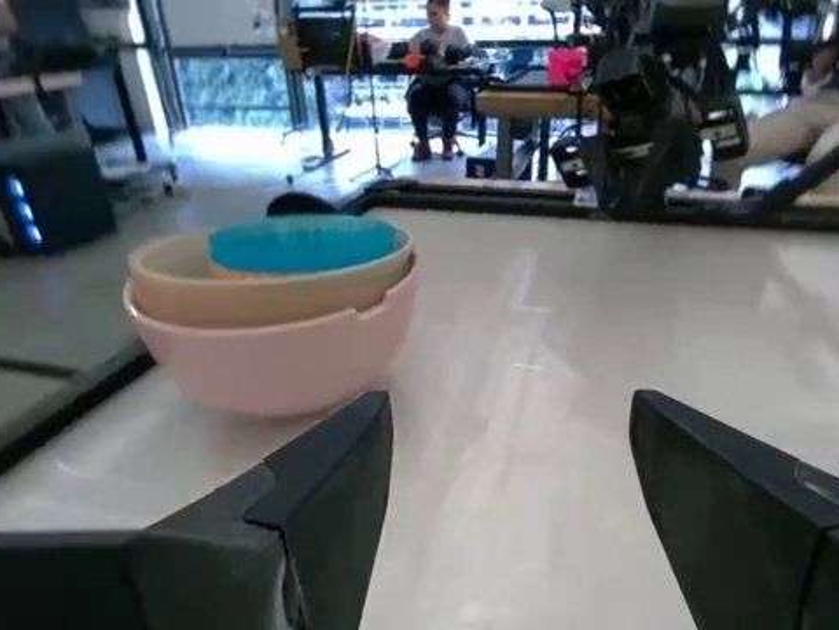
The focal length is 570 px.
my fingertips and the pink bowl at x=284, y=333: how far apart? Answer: Around 21 centimeters, I'd say.
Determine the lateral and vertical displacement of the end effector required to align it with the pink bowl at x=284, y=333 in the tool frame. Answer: Move 10 centimeters to the left and 5 centimeters down.
